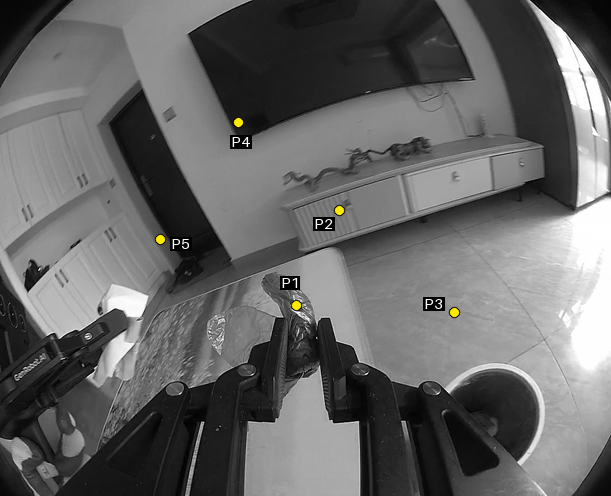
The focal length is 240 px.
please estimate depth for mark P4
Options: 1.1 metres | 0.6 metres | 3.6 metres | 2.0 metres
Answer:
1.1 metres
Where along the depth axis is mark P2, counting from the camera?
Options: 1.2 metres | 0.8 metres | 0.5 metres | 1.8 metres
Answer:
1.2 metres
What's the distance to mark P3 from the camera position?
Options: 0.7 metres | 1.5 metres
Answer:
0.7 metres
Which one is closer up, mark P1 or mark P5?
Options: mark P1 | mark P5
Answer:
mark P1
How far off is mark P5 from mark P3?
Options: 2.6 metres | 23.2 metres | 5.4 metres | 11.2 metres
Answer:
2.6 metres
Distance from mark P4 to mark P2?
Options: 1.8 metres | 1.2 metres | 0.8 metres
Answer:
0.8 metres
